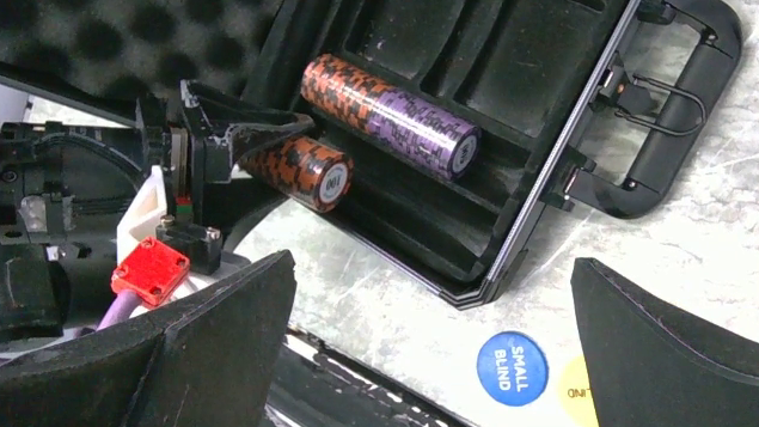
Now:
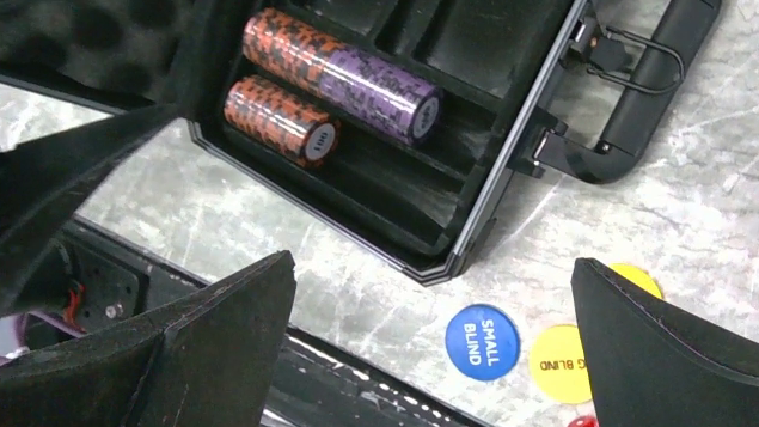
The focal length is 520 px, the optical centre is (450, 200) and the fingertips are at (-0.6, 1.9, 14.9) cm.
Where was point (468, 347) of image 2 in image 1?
[498, 372]
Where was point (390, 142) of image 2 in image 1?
[431, 176]
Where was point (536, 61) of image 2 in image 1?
[567, 104]
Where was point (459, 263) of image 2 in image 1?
[492, 289]
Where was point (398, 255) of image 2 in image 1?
[435, 280]
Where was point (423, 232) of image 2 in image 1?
[459, 260]
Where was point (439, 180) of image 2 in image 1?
[475, 212]
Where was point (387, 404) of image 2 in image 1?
out of view
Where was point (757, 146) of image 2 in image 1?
out of view
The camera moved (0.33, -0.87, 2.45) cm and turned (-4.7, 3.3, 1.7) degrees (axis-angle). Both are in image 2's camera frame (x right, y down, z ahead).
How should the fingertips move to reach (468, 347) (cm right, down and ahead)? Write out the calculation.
Match in image 1: (498, 372)
Lens distortion: small
With the camera's turn undone = (498, 372) rotated by (4.7, -3.3, -1.7) degrees = (471, 324)
Parallax in y = 324 - 347 = -23 px
Pixels from centre = 324 - 200 = 124 px
Depth = (focal length × move down - pixels from centre × move ahead) / parallax = (520 × (-0.87) - 124 × 2.45) / (-23) = (-452.4 - 303.8) / (-23) = -756.2 / (-23) = 32.9 cm
Right of the camera = (x - centre x) × depth / focal length = (468 - 450) × 32.9 / 520 = 1.1 cm
Down from the camera = (y - centre y) × depth / focal length = (347 - 200) × 32.9 / 520 = 9.3 cm
From the fingertips = (right, down, depth) - fingertips = (1.1, 9.3, 32.9) - (-0.6, 1.9, 14.9) = (1.7, 7.4, 18.0) cm
Would closing now pinch that exact spot? no
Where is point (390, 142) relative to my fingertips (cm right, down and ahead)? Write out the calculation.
Match in image 1: (431, 176)
Lens distortion: small
With the camera's turn undone = (431, 176) rotated by (4.7, -3.3, -1.7) degrees = (399, 134)
Parallax in x = 399 - 390 = 9 px, too small to triangulate
Estimated depth ≈ 32.6 cm
Right of the camera = (x - centre x) × depth / focal length = (390 - 450) × 32.6 / 520 = -3.8 cm
Down from the camera = (y - centre y) × depth / focal length = (142 - 200) × 32.6 / 520 = -3.6 cm
From the fingertips = (right, down, depth) - fingertips = (-3.8, -3.6, 32.6) - (-0.6, 1.9, 14.9) = (-3.2, -5.5, 17.7) cm
Would closing now pinch that exact spot? no
